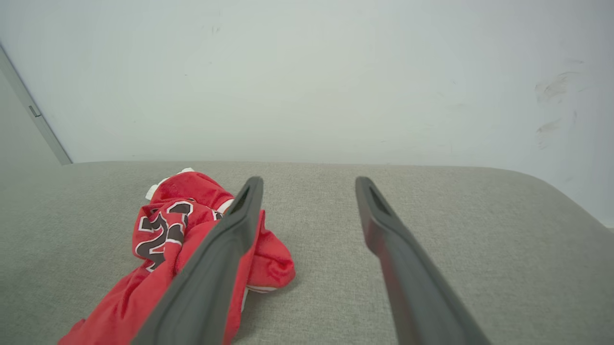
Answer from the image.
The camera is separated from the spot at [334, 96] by 54 cm.
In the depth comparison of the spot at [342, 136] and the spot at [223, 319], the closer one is the spot at [223, 319].
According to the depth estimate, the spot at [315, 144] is 61 cm from the camera.
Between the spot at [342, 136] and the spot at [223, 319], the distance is 55 cm.
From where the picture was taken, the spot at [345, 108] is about 55 cm away.
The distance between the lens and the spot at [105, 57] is 58 cm.
